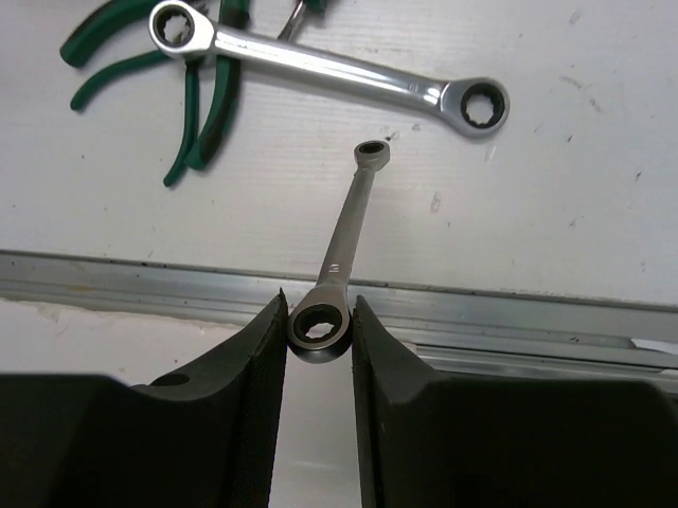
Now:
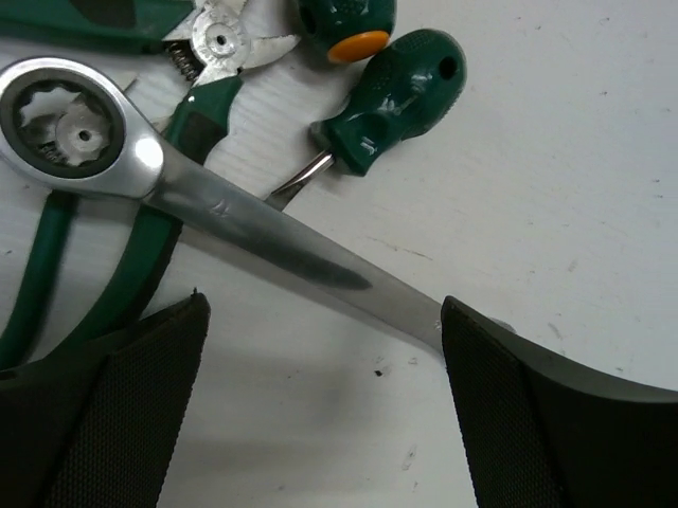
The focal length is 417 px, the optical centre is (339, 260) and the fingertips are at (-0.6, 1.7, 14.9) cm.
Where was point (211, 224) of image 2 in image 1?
[244, 55]
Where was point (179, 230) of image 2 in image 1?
[239, 68]
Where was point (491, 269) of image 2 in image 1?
[472, 44]
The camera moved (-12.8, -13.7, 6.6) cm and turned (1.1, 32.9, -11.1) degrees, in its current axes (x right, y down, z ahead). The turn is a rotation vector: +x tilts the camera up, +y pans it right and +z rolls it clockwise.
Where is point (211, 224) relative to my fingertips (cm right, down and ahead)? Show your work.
In image 1: (244, 55)
Lens distortion: small
With the camera's turn undone = (244, 55) rotated by (-1.1, -32.9, 11.1) degrees = (-17, -51)
Parallax in y = -51 - 224 = -275 px
Pixels from centre = -51 - 260 = -311 px
Depth = (focal length * move down - pixels from centre * move ahead) / parallax = (417 * (-13.7) - (-311) * 6.6) / (-275) = (-5712.9 - (-2052.6)) / (-275) = -3660.3 / (-275) = 13.3 cm
Right of the camera = (x - centre x) * depth / focal length = (211 - 339) * 13.3 / 417 = -4.1 cm
Down from the camera = (y - centre y) * depth / focal length = (224 - 260) * 13.3 / 417 = -1.1 cm
Offset = (right, down, depth) - fingertips = (-4.1, -1.1, 13.3) - (-0.6, 1.7, 14.9) = (-3.5, -2.8, -1.6) cm
Would the fingertips close on that exact spot? no
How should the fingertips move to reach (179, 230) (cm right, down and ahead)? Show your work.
In image 1: (239, 68)
Lens distortion: small
With the camera's turn undone = (239, 68) rotated by (-1.1, -32.9, 11.1) degrees = (-29, -39)
Parallax in y = -39 - 230 = -269 px
Pixels from centre = -39 - 260 = -299 px
Depth = (focal length * move down - pixels from centre * move ahead) / parallax = (417 * (-13.7) - (-299) * 6.6) / (-269) = (-5712.9 - (-1973.4)) / (-269) = -3739.5 / (-269) = 13.9 cm
Right of the camera = (x - centre x) * depth / focal length = (179 - 339) * 13.9 / 417 = -5.3 cm
Down from the camera = (y - centre y) * depth / focal length = (230 - 260) * 13.9 / 417 = -1.0 cm
Offset = (right, down, depth) - fingertips = (-5.3, -1.0, 13.9) - (-0.6, 1.7, 14.9) = (-4.7, -2.7, -1.0) cm
Would the fingertips close on that exact spot? no
